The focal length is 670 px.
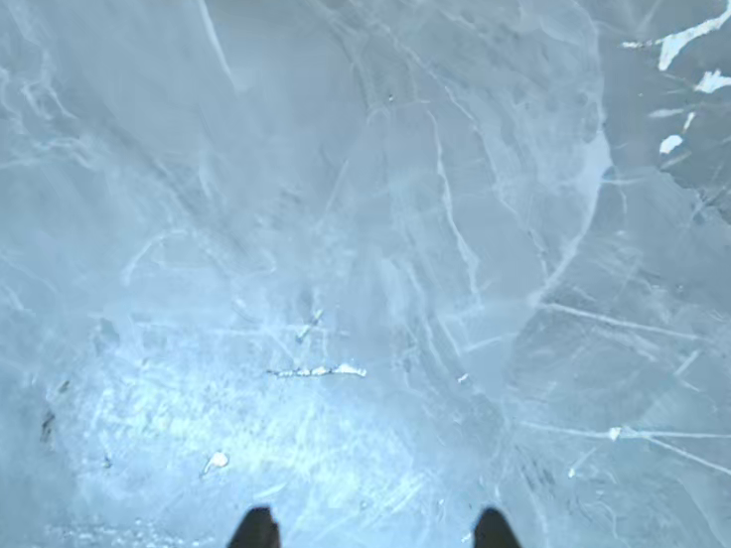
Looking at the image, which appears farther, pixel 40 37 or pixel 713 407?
pixel 713 407

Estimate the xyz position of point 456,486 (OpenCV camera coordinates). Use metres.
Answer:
(0.028, 0.058, 0.214)

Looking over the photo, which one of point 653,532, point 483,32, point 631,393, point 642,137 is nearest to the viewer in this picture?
point 483,32

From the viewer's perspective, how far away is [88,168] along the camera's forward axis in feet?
0.51

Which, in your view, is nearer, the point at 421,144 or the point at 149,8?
the point at 149,8

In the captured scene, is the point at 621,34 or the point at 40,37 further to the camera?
the point at 621,34

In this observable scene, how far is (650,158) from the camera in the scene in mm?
188

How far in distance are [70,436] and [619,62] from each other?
17.2 centimetres

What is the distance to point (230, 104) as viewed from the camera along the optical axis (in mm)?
156

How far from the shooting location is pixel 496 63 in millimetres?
168

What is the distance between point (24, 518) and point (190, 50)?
0.12m

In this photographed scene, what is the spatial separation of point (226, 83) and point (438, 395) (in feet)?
0.34

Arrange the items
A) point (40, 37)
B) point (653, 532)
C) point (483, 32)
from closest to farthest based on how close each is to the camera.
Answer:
point (40, 37) < point (483, 32) < point (653, 532)

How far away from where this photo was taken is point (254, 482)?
19.6 cm

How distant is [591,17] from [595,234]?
5.8 centimetres

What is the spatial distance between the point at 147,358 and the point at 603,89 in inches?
5.46

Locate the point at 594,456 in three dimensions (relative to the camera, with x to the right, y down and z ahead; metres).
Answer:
(0.073, 0.052, 0.224)

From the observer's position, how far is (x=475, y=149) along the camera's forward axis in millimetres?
176

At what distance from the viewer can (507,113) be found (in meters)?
0.17

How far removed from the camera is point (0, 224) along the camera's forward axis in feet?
0.51

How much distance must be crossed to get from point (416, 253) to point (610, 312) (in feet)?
0.21

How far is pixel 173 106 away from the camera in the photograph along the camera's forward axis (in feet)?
0.50

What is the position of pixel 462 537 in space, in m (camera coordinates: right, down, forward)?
(0.030, 0.075, 0.222)
